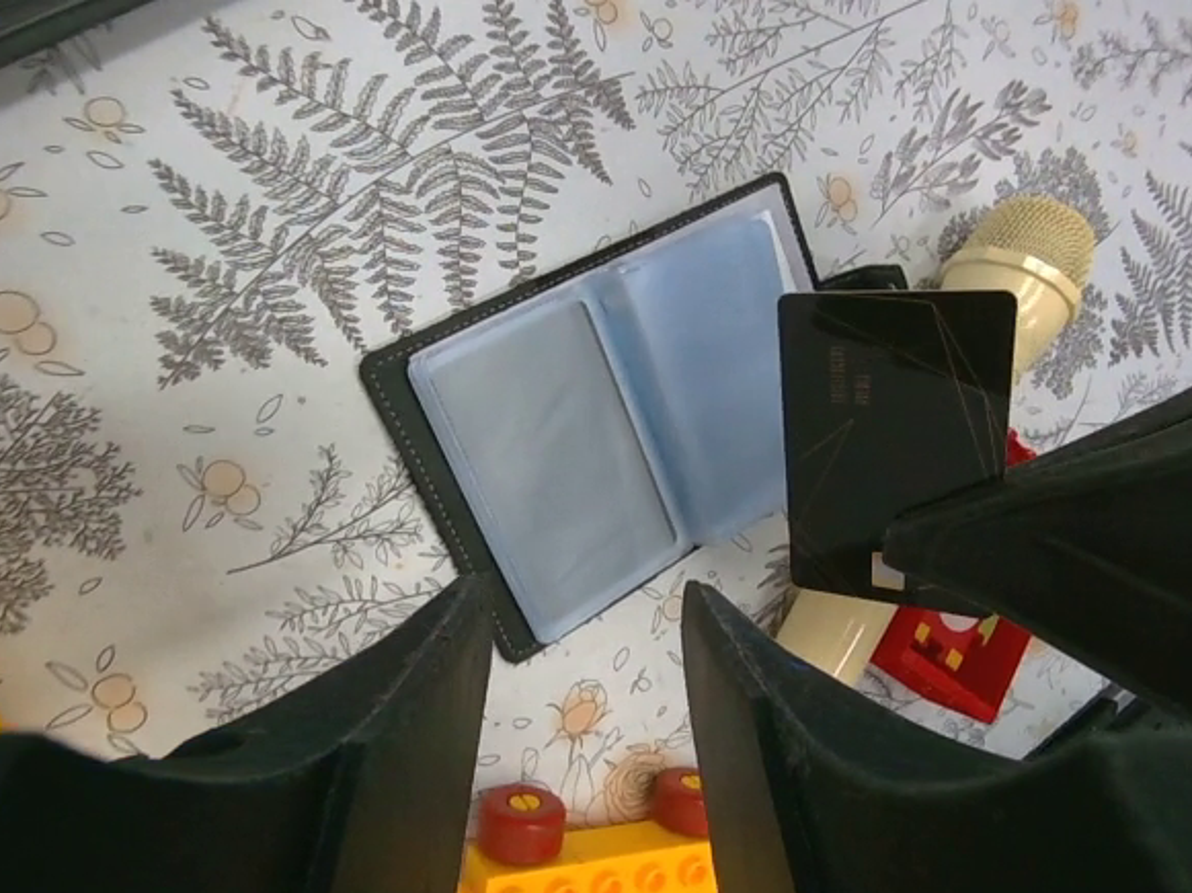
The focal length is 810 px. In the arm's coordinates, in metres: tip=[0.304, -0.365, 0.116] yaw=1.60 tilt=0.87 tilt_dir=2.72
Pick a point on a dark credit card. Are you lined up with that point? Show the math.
Dark credit card: at (893, 374)
Where the gripper would land if lowered straight down: (433, 527)
Error right in the image ≈ 0.087 m
Error up in the image ≈ 0.042 m
Image right, in the arm's axes = (cos(yaw), sin(yaw)) = (cos(1.60), sin(1.60)) = (-0.029, 1.000)
Image up, in the arm's axes = (-sin(yaw), cos(yaw)) = (-1.000, -0.029)
Move = error right × image right + error up × image up = 0.087 × (-0.029, 1.000) + 0.042 × (-1.000, -0.029) = (-0.045, 0.086) m
Target = tip + move = (0.304, -0.365) + (-0.045, 0.086) = (0.259, -0.279) m
Length of the move = √((-0.045)² + 0.086²) = 0.097 m
Lined up (within 0.02 m)? 0.097 ≥ 0.02, so no
